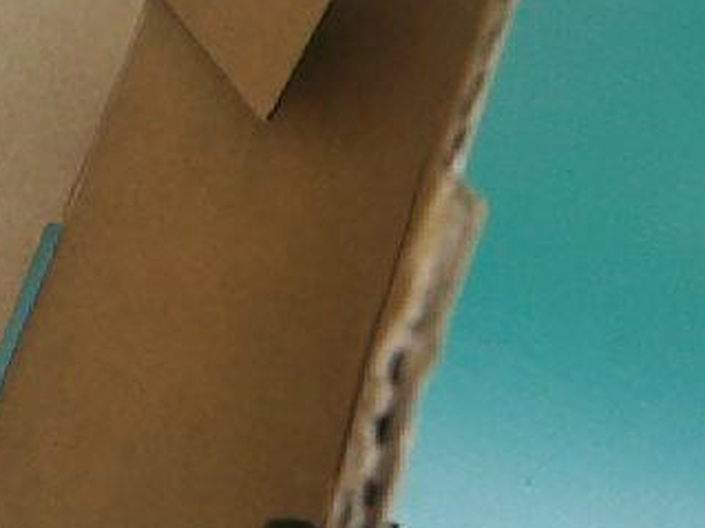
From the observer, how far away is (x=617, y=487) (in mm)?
346

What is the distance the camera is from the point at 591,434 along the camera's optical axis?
0.342 meters

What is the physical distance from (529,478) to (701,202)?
0.119 meters

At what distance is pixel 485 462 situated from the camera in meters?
0.319

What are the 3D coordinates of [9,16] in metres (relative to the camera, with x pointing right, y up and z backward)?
(-0.079, 0.057, -0.253)

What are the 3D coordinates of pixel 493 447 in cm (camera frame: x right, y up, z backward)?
(4.2, -5.4, -32.1)

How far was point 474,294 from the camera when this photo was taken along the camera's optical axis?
323 millimetres

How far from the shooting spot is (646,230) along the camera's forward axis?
0.363 meters

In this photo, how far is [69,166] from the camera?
254 mm

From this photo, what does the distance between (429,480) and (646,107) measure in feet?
0.488

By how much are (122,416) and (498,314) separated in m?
0.156

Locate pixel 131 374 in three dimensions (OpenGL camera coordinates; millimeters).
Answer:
(-41, -21, -201)

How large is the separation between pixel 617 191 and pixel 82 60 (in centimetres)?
18.1

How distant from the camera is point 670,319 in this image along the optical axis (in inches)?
14.38

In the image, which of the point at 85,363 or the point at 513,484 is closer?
the point at 85,363

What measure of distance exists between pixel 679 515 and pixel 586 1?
0.170 meters

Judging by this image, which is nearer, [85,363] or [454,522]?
[85,363]

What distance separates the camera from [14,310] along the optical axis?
0.805ft

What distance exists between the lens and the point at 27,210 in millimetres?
250

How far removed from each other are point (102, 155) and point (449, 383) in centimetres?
12.3
